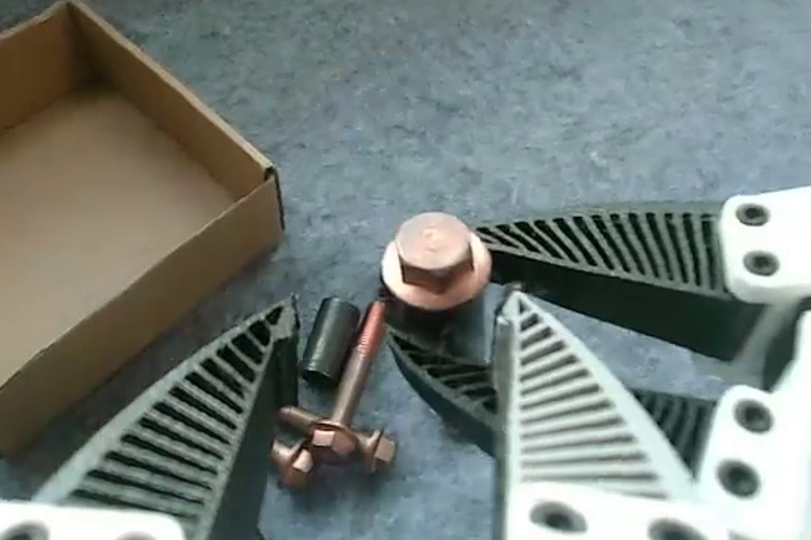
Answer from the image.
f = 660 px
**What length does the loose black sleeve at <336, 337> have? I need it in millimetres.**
It comes to about 37 millimetres.

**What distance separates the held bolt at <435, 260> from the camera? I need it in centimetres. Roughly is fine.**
It's about 12 centimetres away.

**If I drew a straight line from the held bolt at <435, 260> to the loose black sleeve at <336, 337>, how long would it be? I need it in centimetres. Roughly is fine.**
Approximately 16 centimetres.

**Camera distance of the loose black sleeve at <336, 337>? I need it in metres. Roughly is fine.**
0.27 metres.

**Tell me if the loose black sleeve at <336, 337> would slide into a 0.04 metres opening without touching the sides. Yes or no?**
yes

